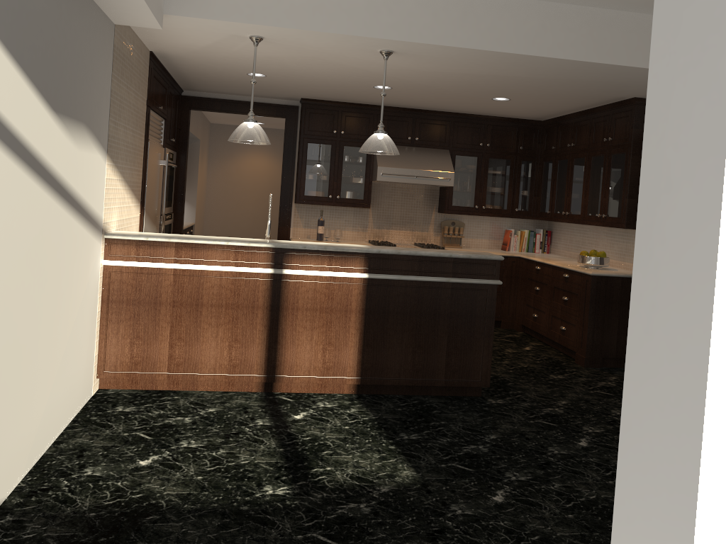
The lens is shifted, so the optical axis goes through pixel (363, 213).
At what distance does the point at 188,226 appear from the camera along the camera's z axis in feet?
28.5

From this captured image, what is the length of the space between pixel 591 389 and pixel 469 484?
7.74 ft

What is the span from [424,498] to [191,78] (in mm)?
4977

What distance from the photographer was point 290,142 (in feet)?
25.3

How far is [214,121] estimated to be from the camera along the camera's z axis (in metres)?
10.7

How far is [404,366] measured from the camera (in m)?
4.63

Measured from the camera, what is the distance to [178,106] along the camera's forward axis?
7255mm

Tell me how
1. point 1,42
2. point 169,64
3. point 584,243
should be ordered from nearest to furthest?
1. point 1,42
2. point 169,64
3. point 584,243

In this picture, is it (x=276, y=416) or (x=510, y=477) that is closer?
(x=510, y=477)

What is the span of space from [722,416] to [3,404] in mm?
2853

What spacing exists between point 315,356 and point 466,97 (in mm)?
3375

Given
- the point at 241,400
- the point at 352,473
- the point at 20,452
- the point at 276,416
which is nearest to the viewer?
the point at 20,452

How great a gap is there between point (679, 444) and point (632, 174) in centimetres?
571

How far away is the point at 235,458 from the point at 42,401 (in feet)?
3.40

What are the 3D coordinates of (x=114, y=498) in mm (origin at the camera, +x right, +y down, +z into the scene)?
(-1139, 1309, 2868)

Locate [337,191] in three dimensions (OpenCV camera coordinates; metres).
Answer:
(-0.31, -0.26, 7.52)

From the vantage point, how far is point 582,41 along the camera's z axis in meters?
4.67

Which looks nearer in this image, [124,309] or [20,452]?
[20,452]

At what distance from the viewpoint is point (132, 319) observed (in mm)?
4310

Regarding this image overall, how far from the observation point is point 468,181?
7.78 meters

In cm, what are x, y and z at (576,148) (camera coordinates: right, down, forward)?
(239, -72, 703)

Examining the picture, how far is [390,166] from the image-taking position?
7.33m

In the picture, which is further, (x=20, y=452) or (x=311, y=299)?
(x=311, y=299)
